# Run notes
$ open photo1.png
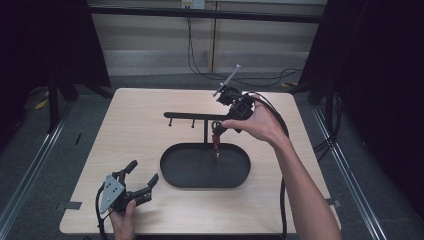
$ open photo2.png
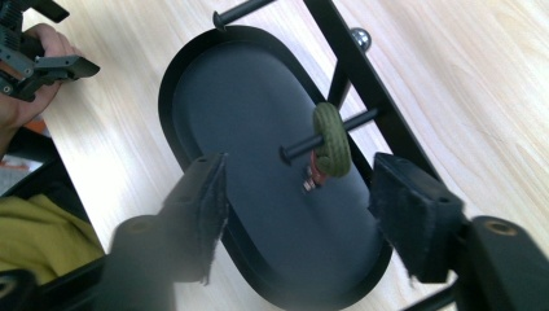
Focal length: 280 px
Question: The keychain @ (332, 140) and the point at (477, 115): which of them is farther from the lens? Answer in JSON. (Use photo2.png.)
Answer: {"value": "point at (477, 115)"}

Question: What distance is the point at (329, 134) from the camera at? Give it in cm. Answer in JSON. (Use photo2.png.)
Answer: {"value_cm": 11.1}

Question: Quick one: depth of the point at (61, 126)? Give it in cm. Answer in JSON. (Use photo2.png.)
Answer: {"value_cm": 32.5}

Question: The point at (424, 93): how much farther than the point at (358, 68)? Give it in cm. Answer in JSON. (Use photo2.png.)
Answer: {"value_cm": 17.6}

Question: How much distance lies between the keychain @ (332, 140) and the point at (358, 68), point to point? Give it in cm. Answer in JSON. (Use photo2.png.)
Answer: {"value_cm": 3.1}

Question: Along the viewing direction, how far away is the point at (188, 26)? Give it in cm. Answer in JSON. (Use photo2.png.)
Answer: {"value_cm": 32.3}

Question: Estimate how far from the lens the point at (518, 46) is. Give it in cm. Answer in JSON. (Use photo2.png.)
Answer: {"value_cm": 28.2}

